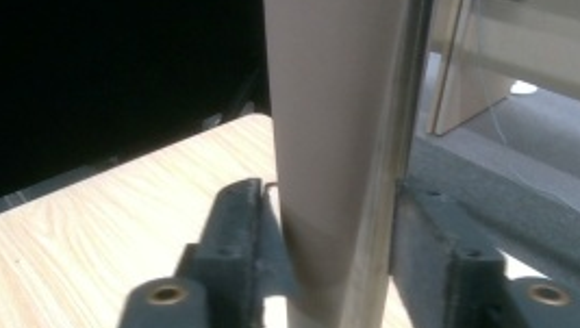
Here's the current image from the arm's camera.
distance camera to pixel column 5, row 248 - 50.0 cm
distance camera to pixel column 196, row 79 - 102.3 cm
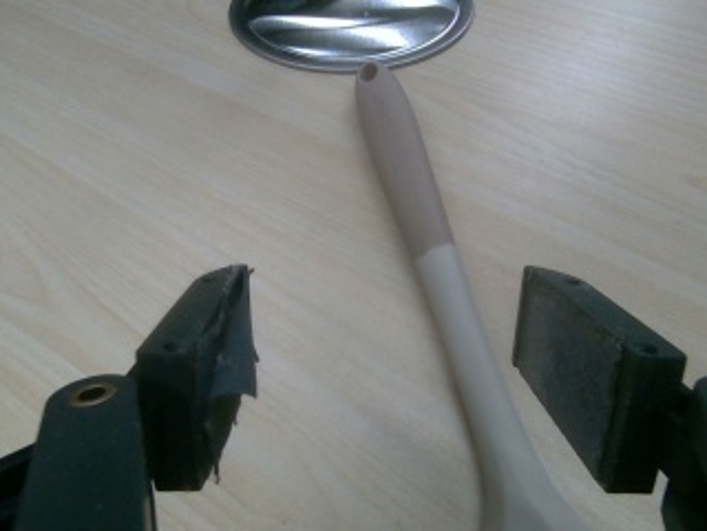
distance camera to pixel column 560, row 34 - 27.4 cm
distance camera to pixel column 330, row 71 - 25.4 cm
